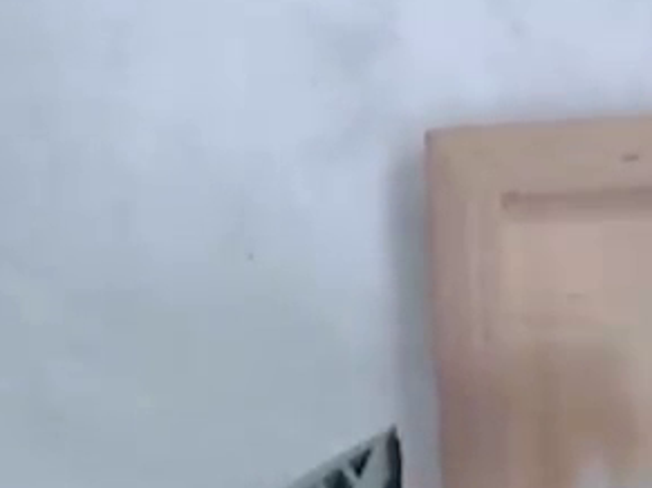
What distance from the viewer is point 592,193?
0.14 m

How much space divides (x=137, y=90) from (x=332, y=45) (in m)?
0.03

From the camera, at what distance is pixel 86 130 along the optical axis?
0.503 ft

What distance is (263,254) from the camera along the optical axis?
5.82 inches

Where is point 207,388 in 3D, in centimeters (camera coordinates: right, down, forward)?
(-1.7, 2.1, 15.0)

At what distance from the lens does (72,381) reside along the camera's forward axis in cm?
15.5

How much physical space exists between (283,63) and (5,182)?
4.5 centimetres

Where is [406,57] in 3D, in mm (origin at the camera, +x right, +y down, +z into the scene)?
(11, -26, 143)

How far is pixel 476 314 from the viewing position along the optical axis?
0.14 metres

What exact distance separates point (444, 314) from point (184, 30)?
55 mm

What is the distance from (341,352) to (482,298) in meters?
0.02

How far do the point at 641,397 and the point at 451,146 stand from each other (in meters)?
0.04

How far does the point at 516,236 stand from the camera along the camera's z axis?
14.0 cm

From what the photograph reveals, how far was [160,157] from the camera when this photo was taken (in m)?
0.15

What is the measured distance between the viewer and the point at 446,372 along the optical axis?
142 mm

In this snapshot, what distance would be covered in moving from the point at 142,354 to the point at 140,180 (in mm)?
25

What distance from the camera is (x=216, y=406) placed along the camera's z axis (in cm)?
15.0

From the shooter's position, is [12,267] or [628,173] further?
[12,267]

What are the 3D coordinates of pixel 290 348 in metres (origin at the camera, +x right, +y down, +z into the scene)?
(-0.005, 0.015, 0.147)
